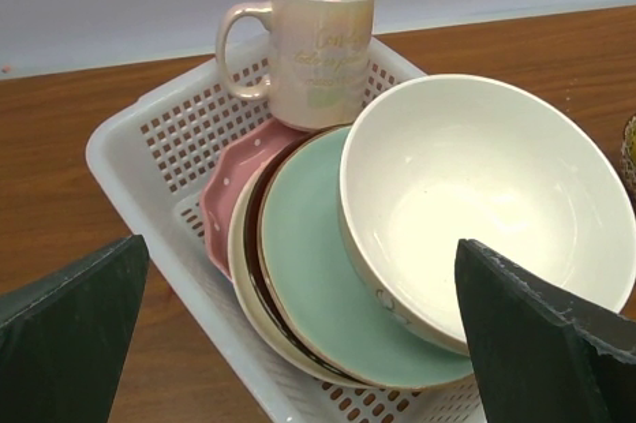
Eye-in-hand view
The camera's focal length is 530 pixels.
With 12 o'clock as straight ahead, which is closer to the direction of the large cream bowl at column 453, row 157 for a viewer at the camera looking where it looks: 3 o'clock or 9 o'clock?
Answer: 3 o'clock
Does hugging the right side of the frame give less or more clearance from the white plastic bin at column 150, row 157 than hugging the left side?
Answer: more
